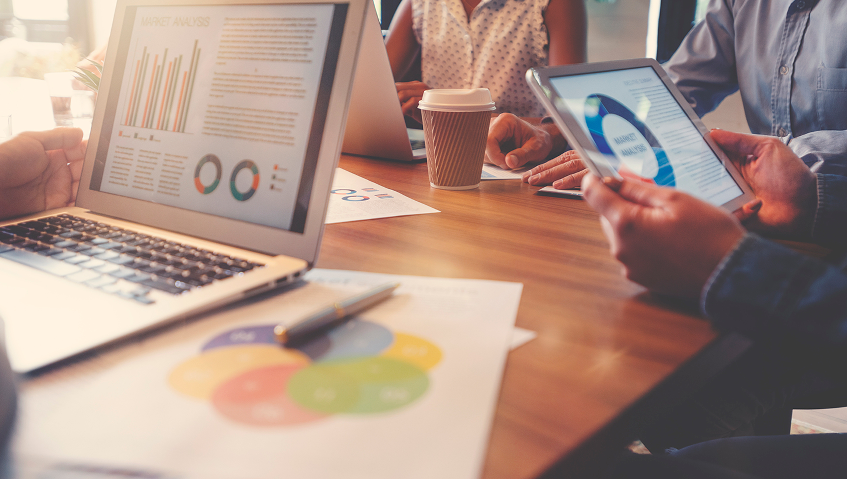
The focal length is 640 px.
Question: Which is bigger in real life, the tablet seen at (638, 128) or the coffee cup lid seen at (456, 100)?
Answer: the tablet

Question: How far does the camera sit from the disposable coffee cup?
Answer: approx. 85.0 centimeters

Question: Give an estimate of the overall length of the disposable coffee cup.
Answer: approx. 13.5 centimeters

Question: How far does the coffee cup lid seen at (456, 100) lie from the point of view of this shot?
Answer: approx. 83.1 centimeters

